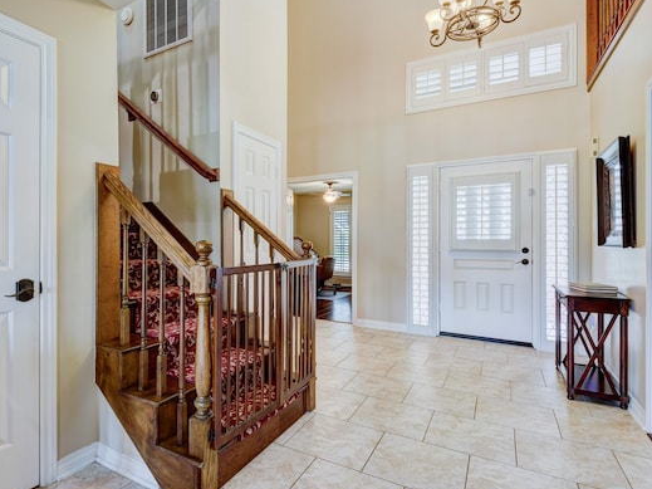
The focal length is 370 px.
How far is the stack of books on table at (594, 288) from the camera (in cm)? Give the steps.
Opposite edges: (568, 286), (619, 290)
True span: about 37.4 cm
Span in pixels = sqrt((619 - 568)^2 + (290 - 286)^2) = 51 px
Distance from the camera = focal length * true span / span in pixels = 370 * 37.4 / 51 = 271.3 cm
